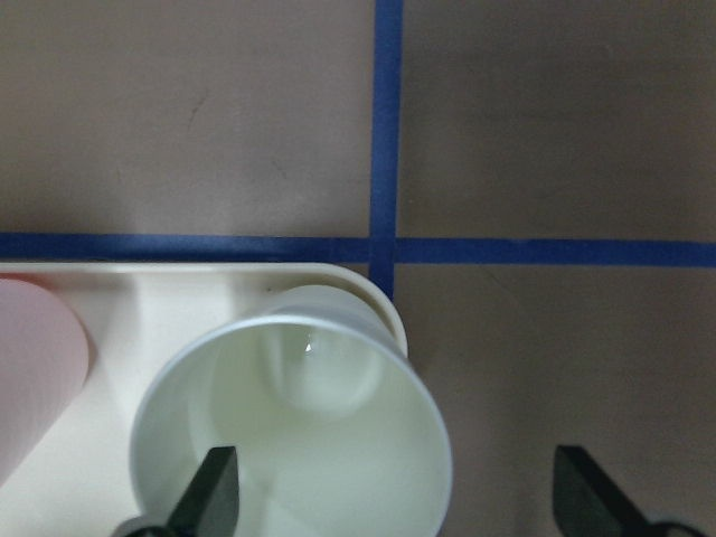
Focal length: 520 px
Is the cup near (291, 436) right of the gripper or left of it? Format: JSON
=> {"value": "left"}
How much farther forward along the gripper's pointing direction is the cup near (291, 436) than the fingertips? (Unit: inches) Format: JSON
=> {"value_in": 1.1}
